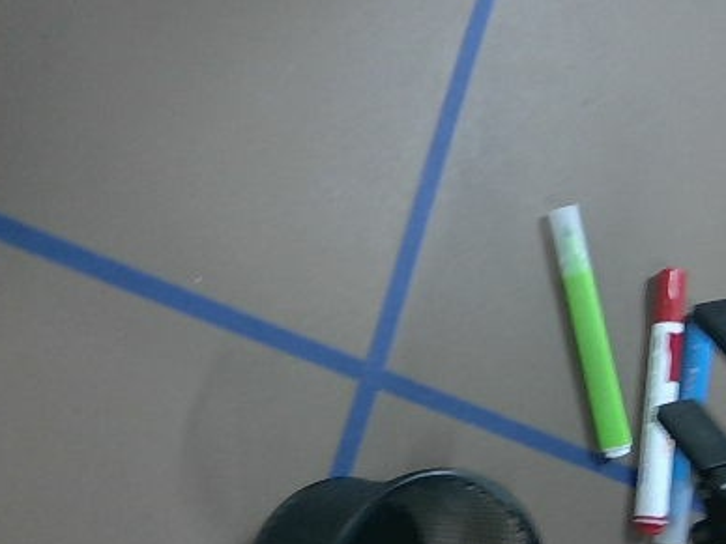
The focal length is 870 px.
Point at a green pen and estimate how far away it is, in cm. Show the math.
Position in the image: (603, 389)
Endpoints: (562, 209), (618, 457)
Apparent size = sqrt((618 - 562)^2 + (457 - 209)^2) = 254 px
Actual size: about 13.4 cm
Depth = focal length * actual size / apparent size = 870 * 13.4 / 254 = 45.9 cm
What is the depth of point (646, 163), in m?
0.502
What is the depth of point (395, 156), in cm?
42.4
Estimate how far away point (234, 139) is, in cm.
38.6
